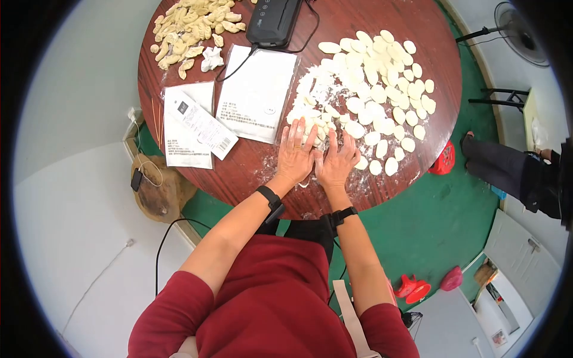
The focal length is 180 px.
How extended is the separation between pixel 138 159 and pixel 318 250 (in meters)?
1.19

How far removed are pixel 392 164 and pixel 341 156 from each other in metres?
0.19

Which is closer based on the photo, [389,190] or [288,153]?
[288,153]

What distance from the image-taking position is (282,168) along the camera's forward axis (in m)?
0.47

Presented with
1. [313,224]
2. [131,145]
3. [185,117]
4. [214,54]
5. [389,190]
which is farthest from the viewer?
[131,145]

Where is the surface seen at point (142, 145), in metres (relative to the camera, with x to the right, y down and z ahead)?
(-1.284, -0.304, 1.251)

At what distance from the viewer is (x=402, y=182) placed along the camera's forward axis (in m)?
0.52

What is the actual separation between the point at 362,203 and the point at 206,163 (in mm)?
501

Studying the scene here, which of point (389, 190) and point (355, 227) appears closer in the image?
point (355, 227)

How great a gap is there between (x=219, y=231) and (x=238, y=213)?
0.184 ft

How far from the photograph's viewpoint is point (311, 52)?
15.88 inches

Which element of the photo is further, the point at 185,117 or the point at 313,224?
the point at 313,224

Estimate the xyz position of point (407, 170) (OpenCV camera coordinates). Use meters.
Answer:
(0.392, -0.032, 0.504)

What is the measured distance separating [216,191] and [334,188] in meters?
0.37

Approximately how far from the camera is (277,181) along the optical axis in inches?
18.12

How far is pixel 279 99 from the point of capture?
1.424 feet

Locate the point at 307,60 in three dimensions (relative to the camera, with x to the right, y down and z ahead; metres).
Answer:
(0.052, -0.315, 0.414)

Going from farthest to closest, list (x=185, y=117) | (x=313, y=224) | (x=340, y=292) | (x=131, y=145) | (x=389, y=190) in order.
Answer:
(x=131, y=145) > (x=313, y=224) > (x=389, y=190) > (x=185, y=117) > (x=340, y=292)

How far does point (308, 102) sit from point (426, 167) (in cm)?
45.2

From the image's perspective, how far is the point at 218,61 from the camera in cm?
40.7

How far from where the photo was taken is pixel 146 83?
1.440ft

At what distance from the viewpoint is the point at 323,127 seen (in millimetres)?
466

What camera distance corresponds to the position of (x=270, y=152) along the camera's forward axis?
0.51 metres
